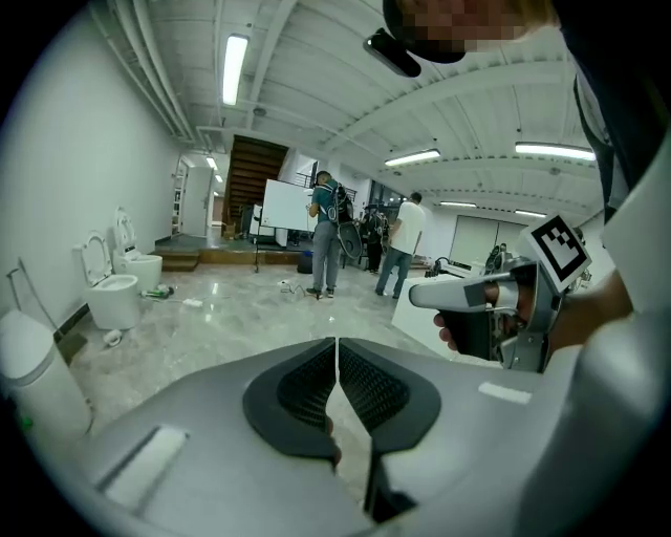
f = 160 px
<question>what is distance of the point at column 283, row 242 to the camera
[cm] Just the number.</question>
<answer>353</answer>
<question>what is distance of the point at column 315, row 219 to the camera
[cm] Just the number.</question>
<answer>321</answer>
<question>what is distance of the point at column 267, row 239 to the camera
[cm] Just the number.</question>
<answer>389</answer>
<question>what is distance of the point at column 375, row 151 to the camera
[cm] Just the number.</question>
<answer>302</answer>
<question>what is distance of the point at column 207, row 222 to the camera
[cm] Just the number.</question>
<answer>364</answer>
<question>what is distance of the point at column 348, row 134 to the camera
[cm] Just the number.</question>
<answer>234</answer>
<question>Let me know the depth of the point at column 416, row 165. [cm] Just the number.</question>
<answer>320</answer>
<question>Between the point at column 348, row 134 and the point at column 416, row 165, how far is it? [cm] Just the number.</question>
<answer>192</answer>
